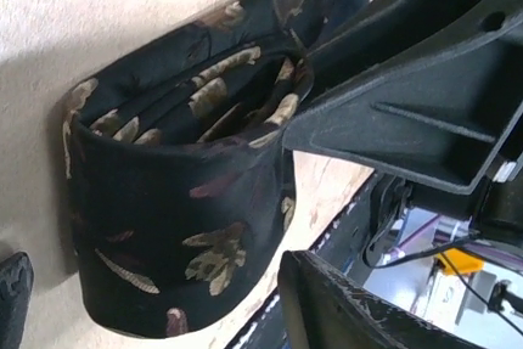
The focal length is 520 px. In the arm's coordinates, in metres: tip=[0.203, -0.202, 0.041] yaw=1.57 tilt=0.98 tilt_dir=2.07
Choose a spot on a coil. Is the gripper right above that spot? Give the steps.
Coil: at (180, 207)
Spot straight below the gripper: (165, 263)
Gap right in the image ≈ 0.002 m
Gap up in the image ≈ 0.018 m
Image right, in the arm's axes = (cos(yaw), sin(yaw)) = (cos(1.57), sin(1.57)) = (0.001, 1.000)
Image up, in the arm's axes = (-sin(yaw), cos(yaw)) = (-1.000, 0.001)
Move = gap right × image right + gap up × image up = 0.002 × (0.001, 1.000) + 0.018 × (-1.000, 0.001) = (-0.018, 0.002) m
Target = tip + move = (0.203, -0.202) + (-0.018, 0.002) = (0.185, -0.200) m
Length of the move = √((-0.018)² + 0.002²) = 0.018 m
Lined up (within 0.02 m)? 0.018 < 0.02, so yes
